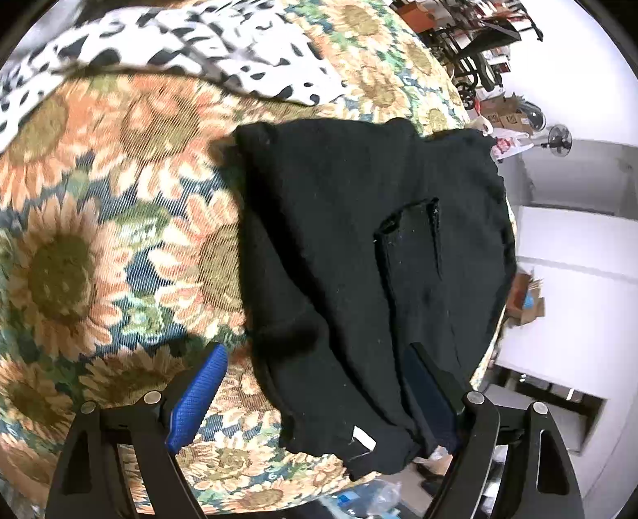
<question>What distance separates the surface at x=367, y=98 from the camera in cm?</question>
<answer>18.7 centimetres</answer>
<question>Tell me how far into the scene the surface at x=411, y=365 sits, measured from the camera. Report lengths in cm.</question>
<answer>10.1 centimetres</answer>
<question>Which is farther from the spot the photo was taken from, the surface at x=326, y=294 or the surface at x=462, y=106?</question>
<answer>the surface at x=462, y=106</answer>
<question>what is distance of the surface at x=252, y=242 to the camera
Report lengths in cm.</question>
<answer>13.8 centimetres</answer>
